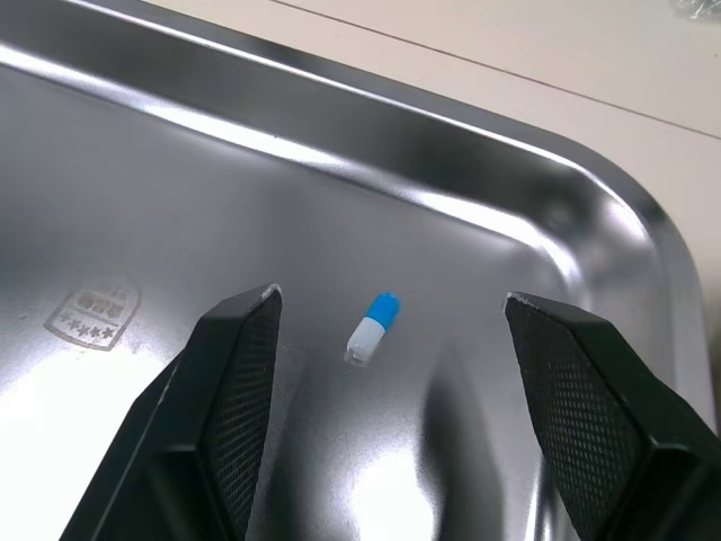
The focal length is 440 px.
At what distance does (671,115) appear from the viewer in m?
0.194

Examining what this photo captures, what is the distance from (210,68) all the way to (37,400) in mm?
109

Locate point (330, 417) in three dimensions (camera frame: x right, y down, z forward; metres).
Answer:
(-0.008, 0.036, 0.109)

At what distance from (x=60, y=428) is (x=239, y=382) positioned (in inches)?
2.46

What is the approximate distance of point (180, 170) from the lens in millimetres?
147

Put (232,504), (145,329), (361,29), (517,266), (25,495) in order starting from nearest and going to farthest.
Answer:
(232,504) → (25,495) → (145,329) → (517,266) → (361,29)

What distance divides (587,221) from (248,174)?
0.111 metres

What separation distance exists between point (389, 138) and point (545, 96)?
0.311ft

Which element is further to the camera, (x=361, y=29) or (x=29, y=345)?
(x=361, y=29)

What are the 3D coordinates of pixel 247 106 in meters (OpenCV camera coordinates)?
(-0.039, -0.057, 0.150)

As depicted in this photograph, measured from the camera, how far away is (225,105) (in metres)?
0.152

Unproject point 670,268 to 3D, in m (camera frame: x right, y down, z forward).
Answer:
(0.084, -0.001, 0.118)

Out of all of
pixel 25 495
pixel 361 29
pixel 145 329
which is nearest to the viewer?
pixel 25 495

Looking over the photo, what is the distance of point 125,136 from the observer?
0.497ft

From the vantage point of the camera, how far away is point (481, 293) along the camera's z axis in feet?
0.440

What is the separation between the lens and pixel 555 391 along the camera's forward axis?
7.8cm

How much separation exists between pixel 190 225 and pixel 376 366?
0.071m

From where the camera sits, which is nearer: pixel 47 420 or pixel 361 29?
pixel 47 420

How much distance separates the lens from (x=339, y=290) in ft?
0.420

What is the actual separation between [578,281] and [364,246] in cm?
6.9

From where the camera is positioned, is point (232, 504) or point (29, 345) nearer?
point (232, 504)

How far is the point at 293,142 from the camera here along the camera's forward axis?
0.153 m

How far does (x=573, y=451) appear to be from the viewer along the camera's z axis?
0.071 m
